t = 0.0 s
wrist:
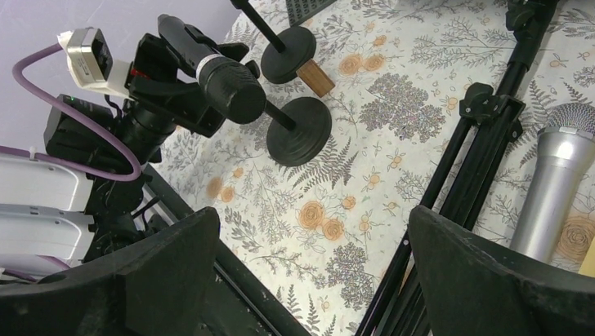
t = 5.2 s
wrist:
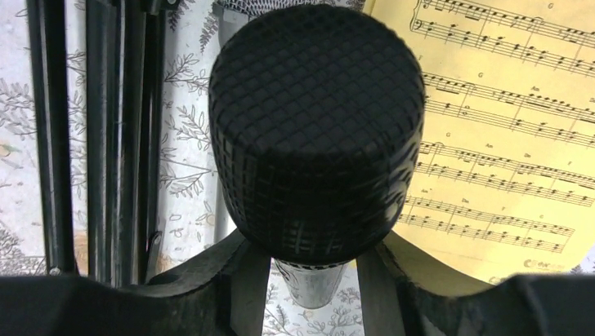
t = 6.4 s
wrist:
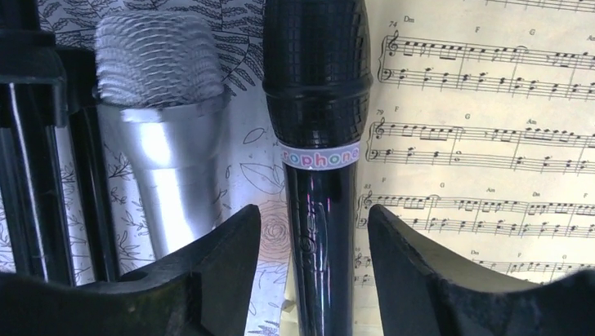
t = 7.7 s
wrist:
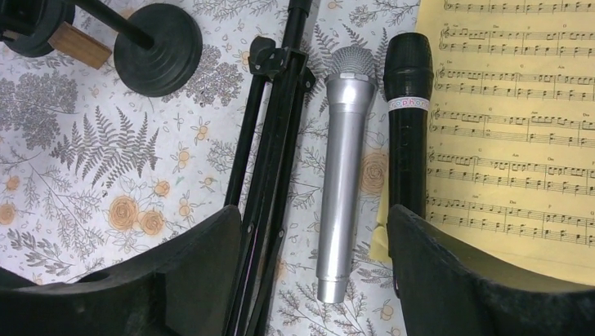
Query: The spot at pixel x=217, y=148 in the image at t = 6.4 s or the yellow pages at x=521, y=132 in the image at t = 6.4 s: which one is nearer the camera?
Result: The spot at pixel x=217, y=148 in the image at t = 6.4 s
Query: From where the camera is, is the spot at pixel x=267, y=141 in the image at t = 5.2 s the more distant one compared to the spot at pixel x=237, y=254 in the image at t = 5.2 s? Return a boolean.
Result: False
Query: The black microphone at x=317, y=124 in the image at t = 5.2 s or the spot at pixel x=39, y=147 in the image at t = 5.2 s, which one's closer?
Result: The black microphone at x=317, y=124 in the image at t = 5.2 s
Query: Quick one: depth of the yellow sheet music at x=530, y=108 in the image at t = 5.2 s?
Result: 8.3 inches
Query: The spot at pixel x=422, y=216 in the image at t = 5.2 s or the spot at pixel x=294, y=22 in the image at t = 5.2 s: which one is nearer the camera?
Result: The spot at pixel x=294, y=22 in the image at t = 5.2 s
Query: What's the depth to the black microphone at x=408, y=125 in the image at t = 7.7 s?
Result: 11.9 inches
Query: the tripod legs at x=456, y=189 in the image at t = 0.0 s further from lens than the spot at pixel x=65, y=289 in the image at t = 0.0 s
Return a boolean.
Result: True
